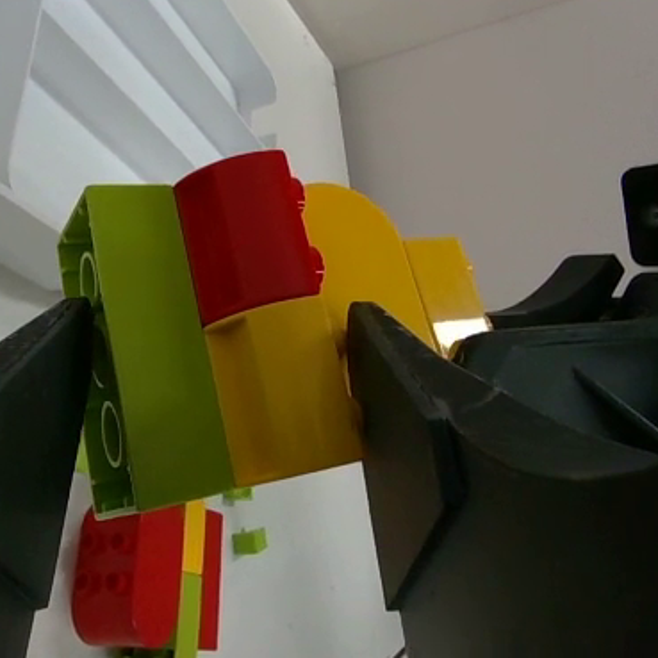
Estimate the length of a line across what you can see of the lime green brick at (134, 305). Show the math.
Physical size ≈ 6.2 cm
Opposite edges: (115, 186), (166, 505)
Apparent size = sqrt((166 - 115)^2 + (505 - 186)^2) = 323 px
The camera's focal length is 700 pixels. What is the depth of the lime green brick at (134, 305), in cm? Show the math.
Depth = focal length * physical size / apparent size = 700 * 6.2 / 323 = 13.4 cm
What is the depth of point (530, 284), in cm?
80.3
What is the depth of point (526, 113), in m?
0.860
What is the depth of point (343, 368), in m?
0.145
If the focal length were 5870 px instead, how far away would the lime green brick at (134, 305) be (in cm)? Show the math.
Depth = focal length * physical size / apparent size = 5870 * 6.2 / 323 = 112.7 cm
